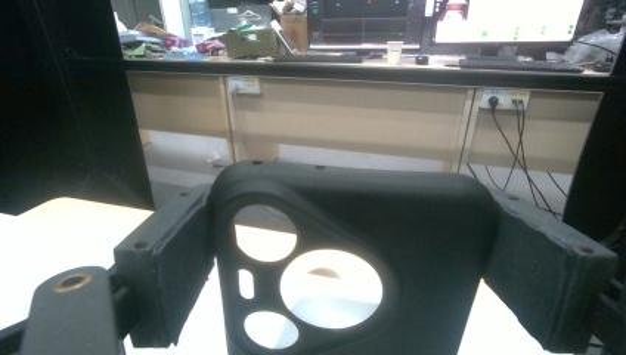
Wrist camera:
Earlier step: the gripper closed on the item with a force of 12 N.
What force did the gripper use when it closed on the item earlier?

The gripper closed with a force of 12 N.

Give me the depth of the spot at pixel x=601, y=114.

It's 94.3 centimetres away.

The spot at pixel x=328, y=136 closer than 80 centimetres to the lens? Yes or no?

no

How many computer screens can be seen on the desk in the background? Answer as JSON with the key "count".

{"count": 2}

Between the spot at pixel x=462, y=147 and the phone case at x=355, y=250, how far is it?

About 155.5 centimetres.

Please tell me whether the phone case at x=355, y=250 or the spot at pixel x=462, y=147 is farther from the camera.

The farther one is the spot at pixel x=462, y=147.

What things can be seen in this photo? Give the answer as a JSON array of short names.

["phone case", "gripper jaws", "monitors", "keyboard", "cup", "desk", "power outlets", "cables"]

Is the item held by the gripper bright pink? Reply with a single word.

No

